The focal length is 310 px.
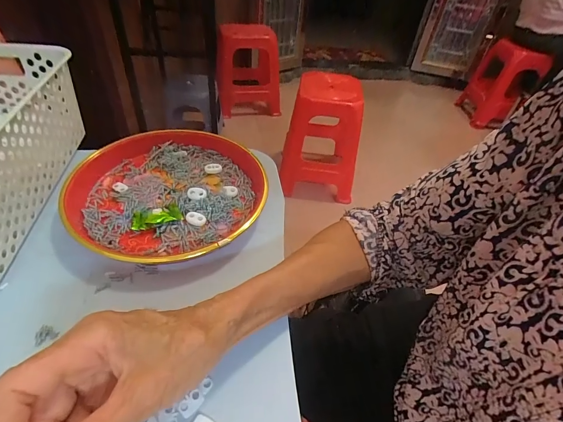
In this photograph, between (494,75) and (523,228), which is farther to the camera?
(494,75)

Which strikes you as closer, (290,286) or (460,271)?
(290,286)

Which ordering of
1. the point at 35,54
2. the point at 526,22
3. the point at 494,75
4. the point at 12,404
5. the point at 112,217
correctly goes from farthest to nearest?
1. the point at 494,75
2. the point at 526,22
3. the point at 35,54
4. the point at 112,217
5. the point at 12,404

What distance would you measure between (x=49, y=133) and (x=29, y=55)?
0.419 ft

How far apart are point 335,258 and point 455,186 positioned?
0.398ft

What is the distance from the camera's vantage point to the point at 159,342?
0.186m

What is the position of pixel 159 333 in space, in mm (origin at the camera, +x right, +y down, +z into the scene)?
(-74, 74, 190)

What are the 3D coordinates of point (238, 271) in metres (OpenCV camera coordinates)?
(-0.046, 0.064, 0.337)

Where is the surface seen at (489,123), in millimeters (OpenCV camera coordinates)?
(1421, -600, 2151)

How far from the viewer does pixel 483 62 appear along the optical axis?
77.34 inches

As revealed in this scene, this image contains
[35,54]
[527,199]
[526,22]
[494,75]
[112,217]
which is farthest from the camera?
[494,75]

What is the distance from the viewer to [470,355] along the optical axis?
0.867ft

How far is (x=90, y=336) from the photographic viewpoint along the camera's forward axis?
17.7 cm

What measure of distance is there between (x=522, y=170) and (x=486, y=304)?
0.103m

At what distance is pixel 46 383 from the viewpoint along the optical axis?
16.3cm

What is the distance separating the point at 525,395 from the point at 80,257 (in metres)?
0.392

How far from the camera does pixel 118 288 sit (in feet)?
0.975

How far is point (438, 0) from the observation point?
221.0cm

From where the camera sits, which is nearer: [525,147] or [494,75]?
[525,147]

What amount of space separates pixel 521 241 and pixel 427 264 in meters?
0.102

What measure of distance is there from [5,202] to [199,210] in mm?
175

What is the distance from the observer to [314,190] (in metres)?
1.547

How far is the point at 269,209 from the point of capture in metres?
0.383
